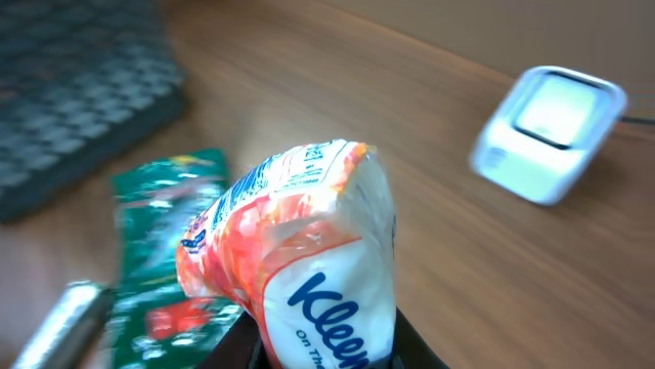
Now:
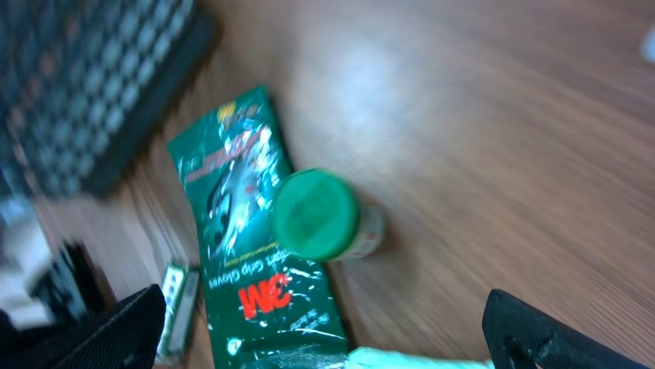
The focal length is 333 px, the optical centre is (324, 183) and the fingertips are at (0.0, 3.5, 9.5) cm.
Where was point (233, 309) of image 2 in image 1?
[141, 329]
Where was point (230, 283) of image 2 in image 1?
[145, 302]
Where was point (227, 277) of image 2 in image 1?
[143, 296]
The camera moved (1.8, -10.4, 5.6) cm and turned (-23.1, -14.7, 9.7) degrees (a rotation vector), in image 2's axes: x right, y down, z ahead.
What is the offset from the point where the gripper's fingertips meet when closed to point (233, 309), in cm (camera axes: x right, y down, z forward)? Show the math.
Same point in image 1: (141, 329)
Lens distortion: small
Without the rotation = (141, 329) rotated by (23.1, 14.7, -9.7) degrees = (263, 197)
Shift in y = 197 − 309 = -112 px
Pixels from centre = 197 − 183 = 14 px
Depth = (focal length × move down − pixels from centre × move ahead) / shift = (333 × (-10.4) − 14 × 5.6) / (-112) = (-3463.2 − 78.4) / (-112) = -3541.6 / (-112) = 31.6 cm
Right of the camera = (x − centre x) × depth / focal length = (233 − 324) × 31.6 / 333 = -8.6 cm
Down from the camera = (y − centre y) × depth / focal length = (309 − 183) × 31.6 / 333 = 12.0 cm
From the fingertips = (right, down, depth) − fingertips = (-8.6, 12.0, 31.6) − (0.0, 3.5, 9.5) = (-8.6, 8.5, 22.1) cm
Between the fingers? no
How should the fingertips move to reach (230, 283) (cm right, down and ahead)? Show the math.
Same point in image 1: (145, 302)
Lens distortion: small
Without the rotation = (145, 302) rotated by (23.1, 14.7, -9.7) degrees = (260, 176)
Shift in y = 176 − 283 = -107 px
Pixels from centre = 176 − 183 = -7 px
Depth = (focal length × move down − pixels from centre × move ahead) / shift = (333 × (-10.4) − (-7) × 5.6) / (-107) = (-3463.2 − (-39.2)) / (-107) = -3424 / (-107) = 32.0 cm
Right of the camera = (x − centre x) × depth / focal length = (230 − 324) × 32.0 / 333 = -9.0 cm
Down from the camera = (y − centre y) × depth / focal length = (283 − 183) × 32.0 / 333 = 9.6 cm
From the fingertips = (right, down, depth) − fingertips = (-9.0, 9.6, 32.0) − (0.0, 3.5, 9.5) = (-9.0, 6.1, 22.5) cm
Between the fingers? no
